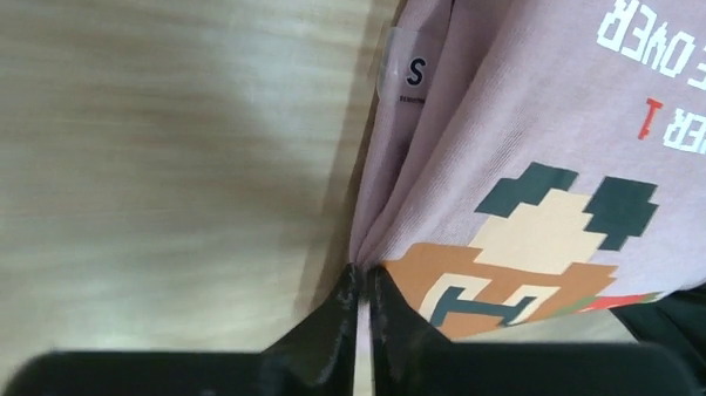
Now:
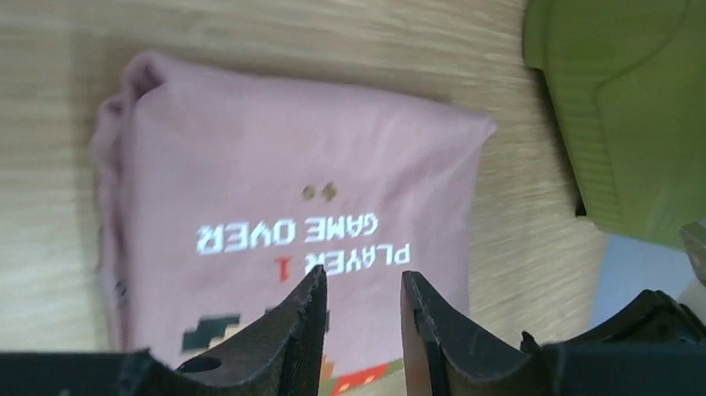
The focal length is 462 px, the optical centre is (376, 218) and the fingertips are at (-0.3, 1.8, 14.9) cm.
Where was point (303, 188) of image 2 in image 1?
out of view
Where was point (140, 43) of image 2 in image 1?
out of view
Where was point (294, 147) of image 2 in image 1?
out of view
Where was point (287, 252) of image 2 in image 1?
[665, 92]
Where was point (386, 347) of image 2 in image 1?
[669, 275]
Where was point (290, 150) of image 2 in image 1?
out of view
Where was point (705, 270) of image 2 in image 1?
out of view
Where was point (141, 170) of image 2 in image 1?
out of view
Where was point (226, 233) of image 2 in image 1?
[634, 21]
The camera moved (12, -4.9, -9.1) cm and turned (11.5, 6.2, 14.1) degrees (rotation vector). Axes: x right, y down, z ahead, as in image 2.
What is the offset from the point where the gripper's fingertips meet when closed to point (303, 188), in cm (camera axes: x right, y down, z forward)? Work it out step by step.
Same point in image 1: out of view, so can't triangulate
Estimated depth ≈ 26.0 cm
Right of the camera = (x - centre x) · depth / focal length = (303 - 376) · 26.0 / 462 = -4.1 cm
Down from the camera = (y - centre y) · depth / focal length = (188 - 218) · 26.0 / 462 = -1.7 cm
From the fingertips = (right, down, depth) - fingertips = (-4.1, -1.7, 26.0) - (-0.3, 1.8, 14.9) = (-3.8, -3.5, 11.1) cm
Is that point where the fingertips would close? no
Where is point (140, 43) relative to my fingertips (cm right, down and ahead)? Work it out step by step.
Same point in image 1: out of view, so can't triangulate
Estimated depth ≈ 21.1 cm
Right of the camera ≈ -10.9 cm
Down from the camera ≈ -8.1 cm
From the fingertips = (right, down, depth) - fingertips = (-10.9, -8.1, 21.1) - (-0.3, 1.8, 14.9) = (-10.6, -9.9, 6.2) cm
Is that point where the fingertips would close? no
